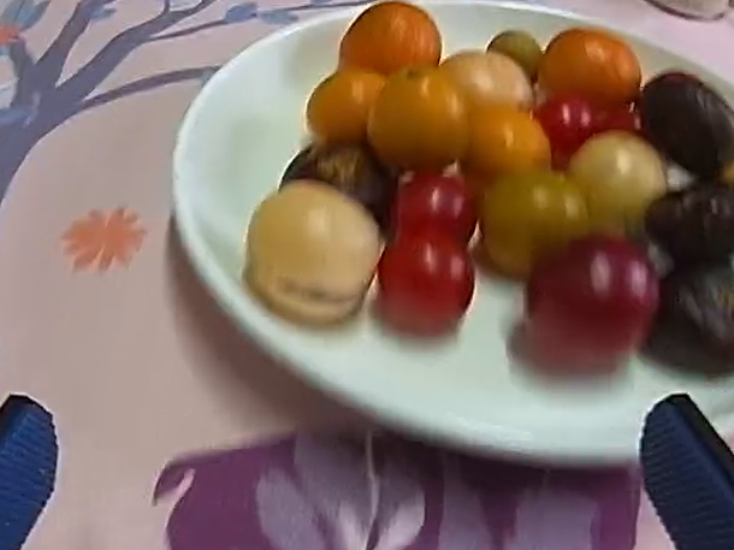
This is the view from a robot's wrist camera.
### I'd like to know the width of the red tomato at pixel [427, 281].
Roughly 3.0 centimeters

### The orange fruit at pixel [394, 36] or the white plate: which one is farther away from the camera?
The orange fruit

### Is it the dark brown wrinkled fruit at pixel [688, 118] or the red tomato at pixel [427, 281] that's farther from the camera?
The dark brown wrinkled fruit

